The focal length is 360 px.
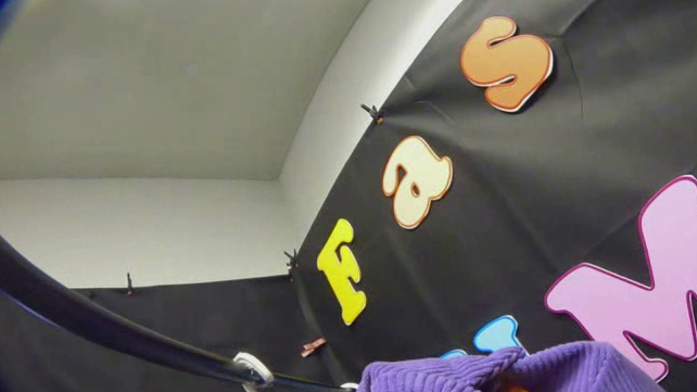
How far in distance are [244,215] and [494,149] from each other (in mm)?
1970

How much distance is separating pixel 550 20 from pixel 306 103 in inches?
63.31

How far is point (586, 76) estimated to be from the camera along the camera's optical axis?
47.8 centimetres

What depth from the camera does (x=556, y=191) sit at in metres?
0.52

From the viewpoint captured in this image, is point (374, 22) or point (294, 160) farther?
point (294, 160)

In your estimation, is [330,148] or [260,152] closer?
[330,148]

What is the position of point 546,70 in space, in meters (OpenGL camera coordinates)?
(0.359, 0.289, -0.552)

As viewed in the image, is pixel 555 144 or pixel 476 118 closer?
pixel 555 144

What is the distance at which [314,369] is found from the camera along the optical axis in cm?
109.2

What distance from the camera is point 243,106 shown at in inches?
75.91

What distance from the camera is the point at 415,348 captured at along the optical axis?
0.79 metres

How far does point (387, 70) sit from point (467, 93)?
24.21 inches

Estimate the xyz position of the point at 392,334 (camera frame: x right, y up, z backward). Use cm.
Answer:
(9.8, -42.4, -87.1)

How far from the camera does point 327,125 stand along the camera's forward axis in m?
1.69

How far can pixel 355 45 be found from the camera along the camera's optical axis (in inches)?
61.21

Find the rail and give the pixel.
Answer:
(76, 308)

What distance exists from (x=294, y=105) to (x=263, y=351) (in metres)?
1.47

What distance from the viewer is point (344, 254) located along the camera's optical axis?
1.11m
